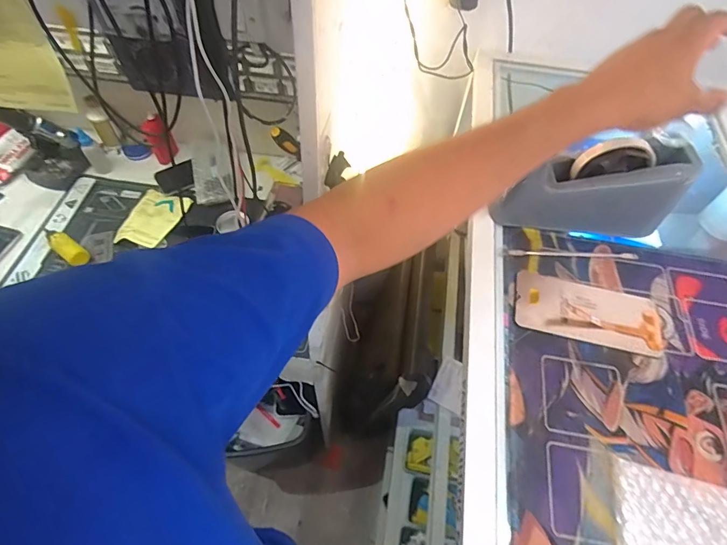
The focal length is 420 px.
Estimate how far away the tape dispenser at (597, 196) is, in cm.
48.8
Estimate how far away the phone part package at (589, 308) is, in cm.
45.6
